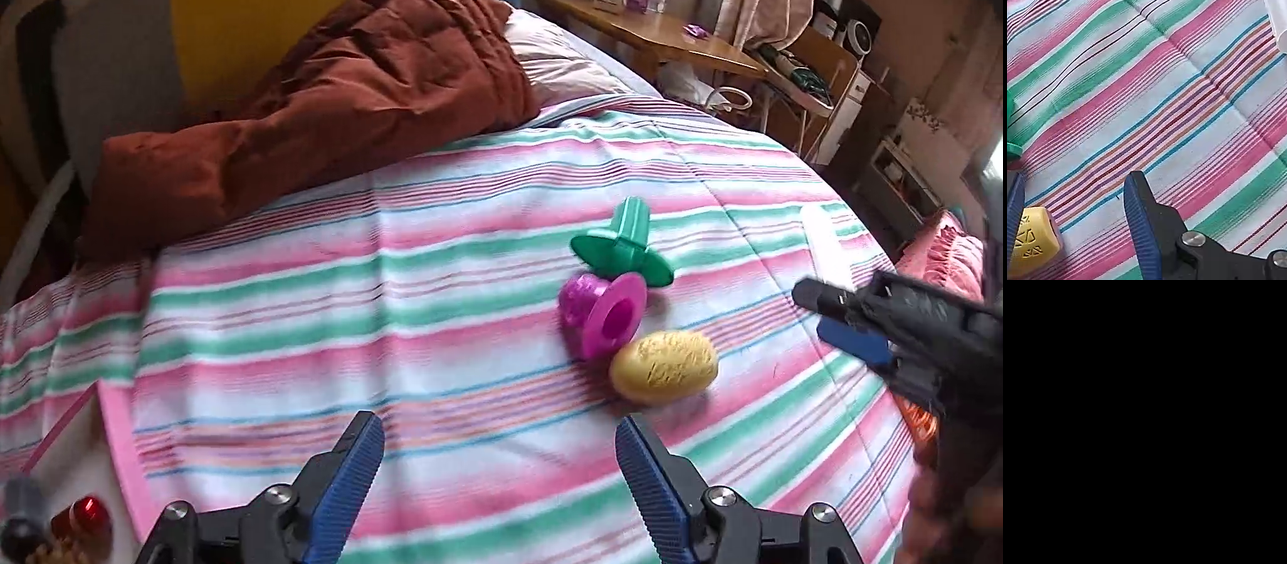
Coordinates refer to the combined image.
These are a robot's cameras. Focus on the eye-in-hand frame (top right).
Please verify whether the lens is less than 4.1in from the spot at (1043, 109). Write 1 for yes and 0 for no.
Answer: 0
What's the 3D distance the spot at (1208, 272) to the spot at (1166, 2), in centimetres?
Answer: 22.0cm
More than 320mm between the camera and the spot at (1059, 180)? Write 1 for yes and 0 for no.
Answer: 0
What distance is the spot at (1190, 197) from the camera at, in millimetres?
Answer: 185mm
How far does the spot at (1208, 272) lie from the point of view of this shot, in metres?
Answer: 0.076m
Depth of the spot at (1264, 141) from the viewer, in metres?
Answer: 0.184m
